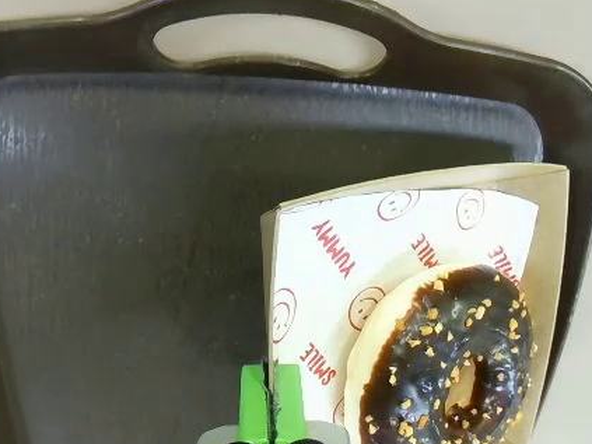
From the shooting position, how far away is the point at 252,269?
210 millimetres

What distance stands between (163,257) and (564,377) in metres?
0.223

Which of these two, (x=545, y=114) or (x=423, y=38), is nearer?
(x=423, y=38)

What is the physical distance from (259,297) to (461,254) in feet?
0.290

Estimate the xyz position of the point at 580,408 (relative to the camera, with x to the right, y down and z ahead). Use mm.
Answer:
(172, 109, 256)

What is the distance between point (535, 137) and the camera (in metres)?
0.208

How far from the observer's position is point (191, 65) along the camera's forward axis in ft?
0.608

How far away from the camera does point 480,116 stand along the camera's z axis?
20.4cm

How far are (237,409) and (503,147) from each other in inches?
6.72

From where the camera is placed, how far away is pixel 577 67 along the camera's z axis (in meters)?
0.202

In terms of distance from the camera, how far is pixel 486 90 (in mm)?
197

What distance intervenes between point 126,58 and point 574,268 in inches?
8.09

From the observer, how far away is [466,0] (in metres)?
0.190

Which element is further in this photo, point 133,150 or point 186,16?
point 133,150

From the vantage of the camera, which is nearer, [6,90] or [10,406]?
[6,90]

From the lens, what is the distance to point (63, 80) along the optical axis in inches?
7.21

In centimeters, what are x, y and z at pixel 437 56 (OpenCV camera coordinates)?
(5.3, -6.1, 17.7)
